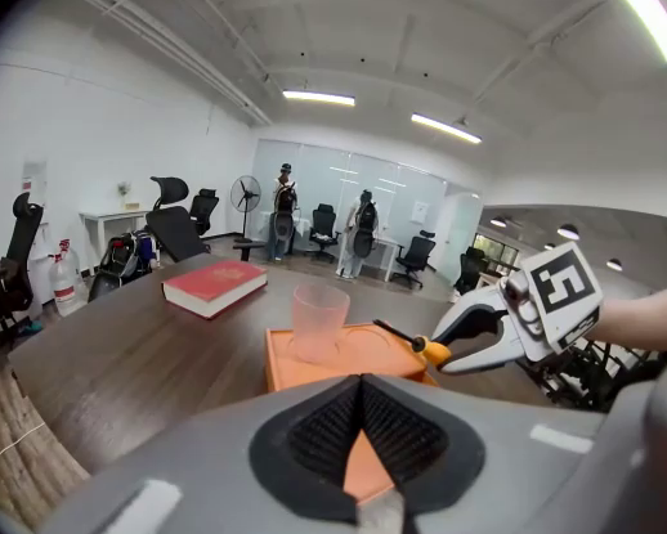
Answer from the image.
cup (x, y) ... <319, 321>
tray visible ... Yes.
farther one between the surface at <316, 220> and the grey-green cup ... Not in the image.
